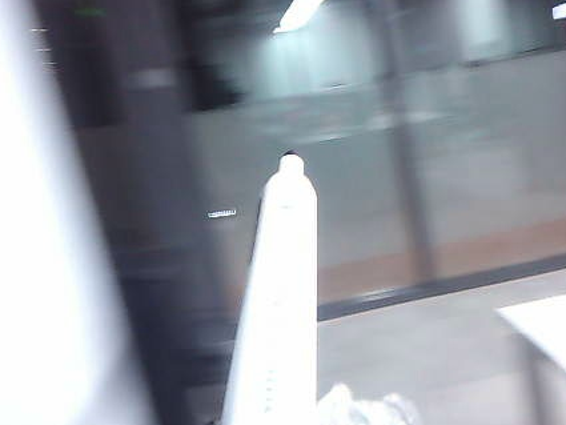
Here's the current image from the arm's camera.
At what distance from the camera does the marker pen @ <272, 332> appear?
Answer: 0.10 meters
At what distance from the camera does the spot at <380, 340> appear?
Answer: 2.75 meters
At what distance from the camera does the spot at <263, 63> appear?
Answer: 2.70 meters
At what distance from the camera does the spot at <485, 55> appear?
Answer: 2.76 meters
